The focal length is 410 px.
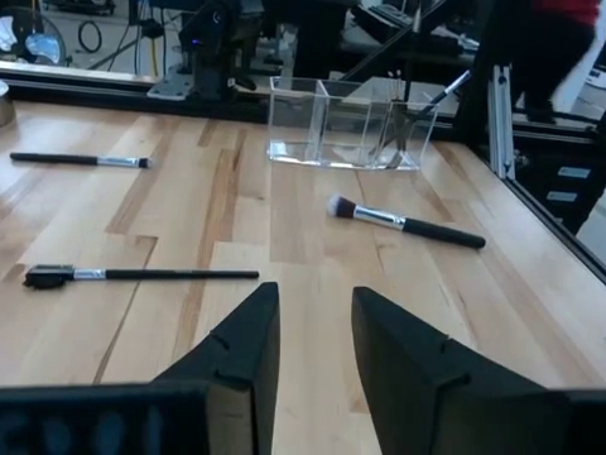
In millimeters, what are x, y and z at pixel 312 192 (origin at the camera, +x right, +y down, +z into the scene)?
(9, -36, 423)

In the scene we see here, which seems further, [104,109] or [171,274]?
[104,109]

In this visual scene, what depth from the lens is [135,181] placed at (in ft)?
1.276

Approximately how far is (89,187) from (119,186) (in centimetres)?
2.6

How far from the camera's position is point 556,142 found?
24.23 inches

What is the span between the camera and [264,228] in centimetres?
35.2

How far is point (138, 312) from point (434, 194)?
0.340m

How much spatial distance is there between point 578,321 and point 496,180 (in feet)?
0.820

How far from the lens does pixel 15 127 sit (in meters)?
0.460

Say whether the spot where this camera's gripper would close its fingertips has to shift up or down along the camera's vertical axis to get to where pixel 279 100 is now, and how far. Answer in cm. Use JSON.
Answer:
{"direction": "up", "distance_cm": 15.9}

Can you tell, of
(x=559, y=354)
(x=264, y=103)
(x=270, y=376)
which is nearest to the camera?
(x=270, y=376)

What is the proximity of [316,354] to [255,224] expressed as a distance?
145 millimetres

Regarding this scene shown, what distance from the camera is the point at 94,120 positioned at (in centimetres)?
50.7

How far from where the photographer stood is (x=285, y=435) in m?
0.196

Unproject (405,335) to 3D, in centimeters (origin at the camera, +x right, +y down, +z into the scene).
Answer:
(1.9, 2.0, 7.7)

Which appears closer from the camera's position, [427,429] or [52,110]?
[427,429]

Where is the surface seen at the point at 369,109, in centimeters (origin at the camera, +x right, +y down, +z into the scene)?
(7.3, -13.1, 45.8)

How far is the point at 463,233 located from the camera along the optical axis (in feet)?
1.228

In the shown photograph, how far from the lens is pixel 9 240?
0.285 meters

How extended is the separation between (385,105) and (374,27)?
1.964 feet

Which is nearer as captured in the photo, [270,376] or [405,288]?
[270,376]

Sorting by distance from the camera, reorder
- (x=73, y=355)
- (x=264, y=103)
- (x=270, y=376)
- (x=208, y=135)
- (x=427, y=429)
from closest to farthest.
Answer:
(x=427, y=429)
(x=270, y=376)
(x=73, y=355)
(x=208, y=135)
(x=264, y=103)

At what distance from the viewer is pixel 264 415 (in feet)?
0.253

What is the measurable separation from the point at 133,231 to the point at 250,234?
93mm

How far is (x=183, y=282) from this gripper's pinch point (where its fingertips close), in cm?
19.0

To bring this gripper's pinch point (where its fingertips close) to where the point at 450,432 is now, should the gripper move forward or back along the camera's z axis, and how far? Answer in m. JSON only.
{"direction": "back", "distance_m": 0.051}

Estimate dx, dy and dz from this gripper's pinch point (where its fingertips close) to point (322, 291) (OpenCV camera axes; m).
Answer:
(0.009, 0.025, 0.183)
